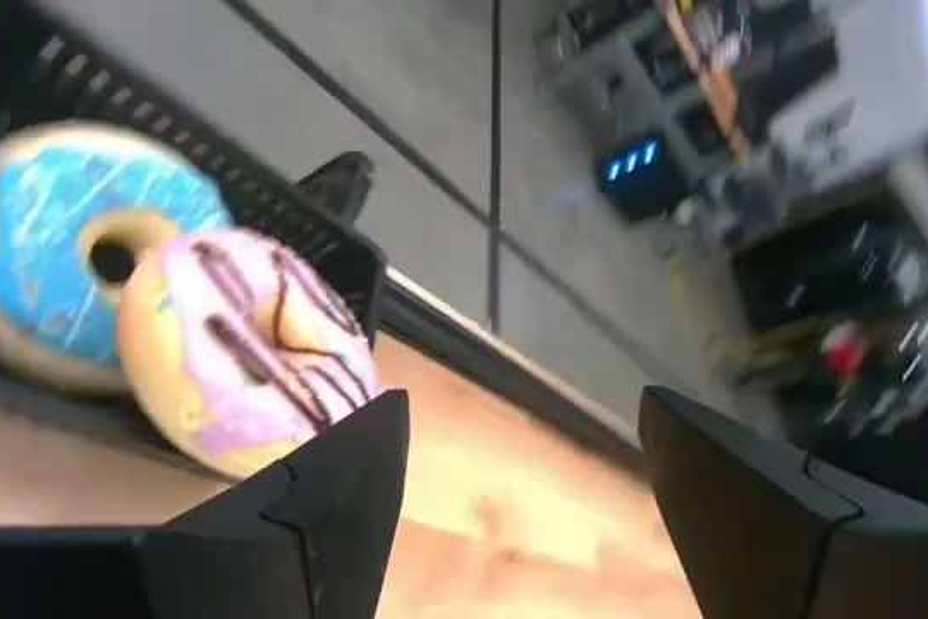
Operator: With pixel rows counted downward from the top edge, which has the larger row number, the blue-frosted donut at 50,232 or the pink-frosted donut at 246,360? Format: JSON
Robot: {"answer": "the pink-frosted donut"}
Operator: If a push sent the pink-frosted donut at 246,360 sliding toward the blue-frosted donut at 50,232, which direction would it head from the camera's viewpoint, right or left? Format: JSON
Robot: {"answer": "left"}
Operator: An arrow drawn on the photo from the pink-frosted donut at 246,360 to the blue-frosted donut at 50,232 points which way horizontally, left or right? Format: JSON
Robot: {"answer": "left"}
